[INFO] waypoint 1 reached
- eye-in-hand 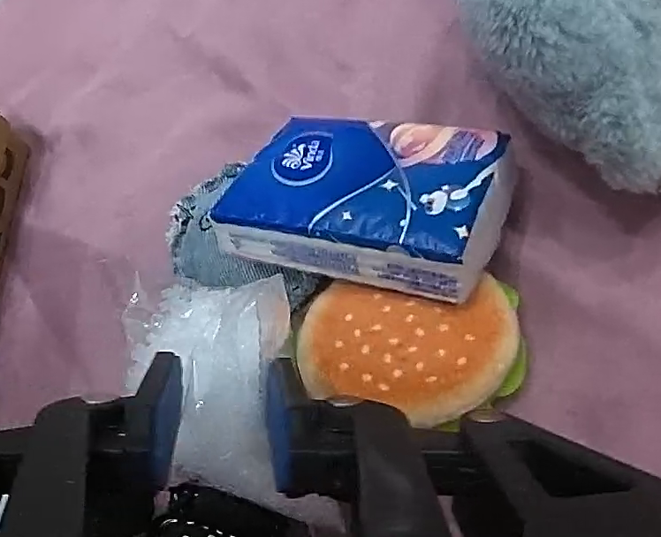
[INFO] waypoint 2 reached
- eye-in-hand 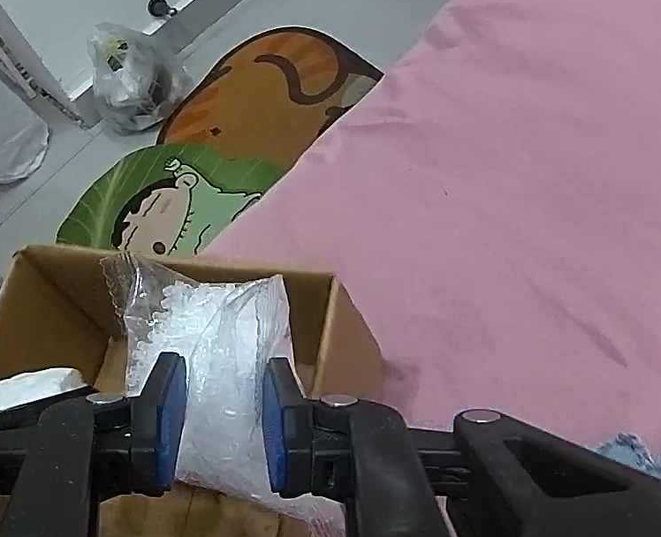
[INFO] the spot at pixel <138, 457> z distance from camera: 92 millimetres
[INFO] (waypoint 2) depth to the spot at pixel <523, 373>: 295 millimetres
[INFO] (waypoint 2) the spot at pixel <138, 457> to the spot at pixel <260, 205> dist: 308 millimetres
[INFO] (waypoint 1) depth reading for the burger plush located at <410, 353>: 160 millimetres
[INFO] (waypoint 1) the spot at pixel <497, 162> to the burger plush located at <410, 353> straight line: 53 millimetres
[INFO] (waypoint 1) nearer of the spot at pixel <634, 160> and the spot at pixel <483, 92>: The spot at pixel <634, 160>
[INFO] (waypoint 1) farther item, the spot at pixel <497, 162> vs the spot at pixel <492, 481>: The spot at pixel <497, 162>
